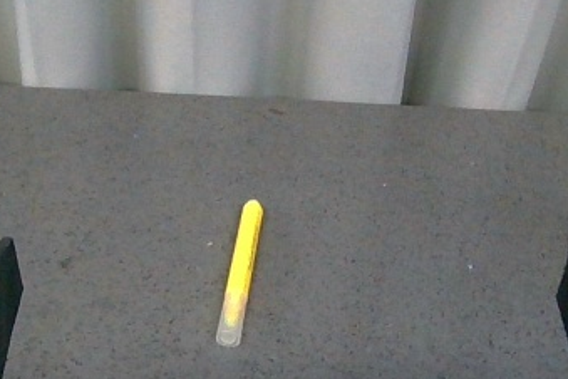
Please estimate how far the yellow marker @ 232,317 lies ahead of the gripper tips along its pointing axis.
0.232 metres.
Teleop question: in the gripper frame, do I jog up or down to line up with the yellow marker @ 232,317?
Down.
